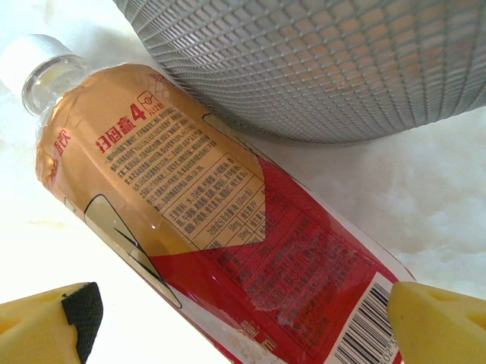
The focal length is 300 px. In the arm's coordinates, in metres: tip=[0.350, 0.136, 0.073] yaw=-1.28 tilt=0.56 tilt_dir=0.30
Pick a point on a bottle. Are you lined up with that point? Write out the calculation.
Bottle: pixel (277, 280)
Where the gripper would land: (245, 297)
Gap right in the picture ~ 0.010 m
Gap up in the picture ~ 0.006 m
Picture right, in the arm's axes = (cos(yaw), sin(yaw)) = (cos(-1.28), sin(-1.28)) = (0.287, -0.958)
Picture up, in the arm's axes = (-sin(yaw), cos(yaw)) = (0.958, 0.287)
Move = gap right * picture right + gap up * picture up = 0.010 * (0.287, -0.958) + 0.006 * (0.958, 0.287) = (0.009, -0.008) m
Target = tip + move = (0.350, 0.136) + (0.009, -0.008) = (0.359, 0.128) m
Length of the move = sqrt(0.009**2 + (-0.008)**2) = 0.012 m
Lined up (within 0.02 m)? 0.012 < 0.02, so yes
